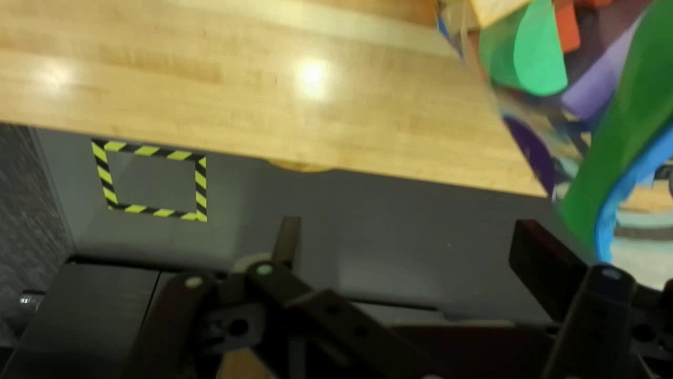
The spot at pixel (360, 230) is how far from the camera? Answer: about 212 cm
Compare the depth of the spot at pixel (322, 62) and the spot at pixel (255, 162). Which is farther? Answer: the spot at pixel (255, 162)
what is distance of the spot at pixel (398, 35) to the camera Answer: about 38 cm
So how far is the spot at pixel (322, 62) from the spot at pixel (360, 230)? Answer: about 177 cm
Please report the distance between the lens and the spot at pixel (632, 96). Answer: about 14 cm
